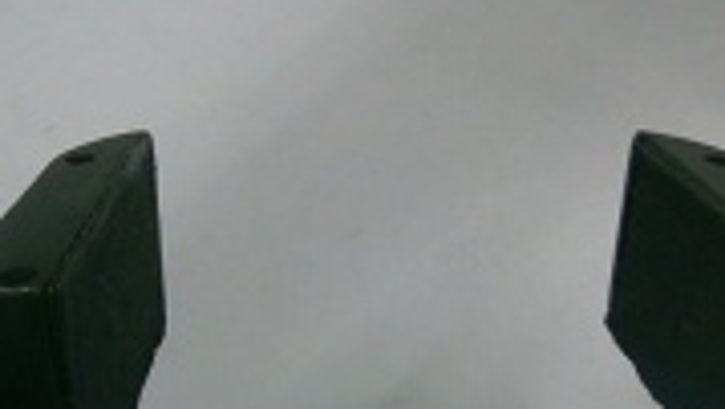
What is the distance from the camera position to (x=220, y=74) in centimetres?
18.0

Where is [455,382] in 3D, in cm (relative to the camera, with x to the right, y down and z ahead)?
(1.5, 3.0, 14.7)

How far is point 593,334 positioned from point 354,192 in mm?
50

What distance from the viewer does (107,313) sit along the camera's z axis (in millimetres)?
89

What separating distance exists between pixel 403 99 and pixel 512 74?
0.024 meters

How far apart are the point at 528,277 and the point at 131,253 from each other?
0.082 m

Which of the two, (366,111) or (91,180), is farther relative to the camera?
(366,111)

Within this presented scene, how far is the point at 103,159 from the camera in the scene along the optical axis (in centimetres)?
10.0

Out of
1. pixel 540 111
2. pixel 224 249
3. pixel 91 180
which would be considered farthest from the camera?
pixel 540 111

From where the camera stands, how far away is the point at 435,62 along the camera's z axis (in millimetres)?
185

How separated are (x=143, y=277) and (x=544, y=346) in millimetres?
76

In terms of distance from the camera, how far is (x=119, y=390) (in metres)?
0.093

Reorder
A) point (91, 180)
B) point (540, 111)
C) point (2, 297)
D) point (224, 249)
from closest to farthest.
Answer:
point (2, 297), point (91, 180), point (224, 249), point (540, 111)

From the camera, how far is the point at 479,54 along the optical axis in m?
0.187

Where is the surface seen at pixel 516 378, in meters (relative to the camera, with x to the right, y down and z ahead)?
(0.026, 0.029, 0.148)

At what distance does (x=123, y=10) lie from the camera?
0.618ft

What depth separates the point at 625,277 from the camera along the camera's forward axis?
0.107 metres

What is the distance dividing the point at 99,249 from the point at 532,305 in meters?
0.090

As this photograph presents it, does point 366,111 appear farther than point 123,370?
Yes

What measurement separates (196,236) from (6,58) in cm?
6.0

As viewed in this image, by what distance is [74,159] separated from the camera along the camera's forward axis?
4.01 inches

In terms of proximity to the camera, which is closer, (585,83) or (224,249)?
(224,249)

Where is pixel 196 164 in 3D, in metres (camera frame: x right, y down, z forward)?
(-0.032, -0.008, 0.168)
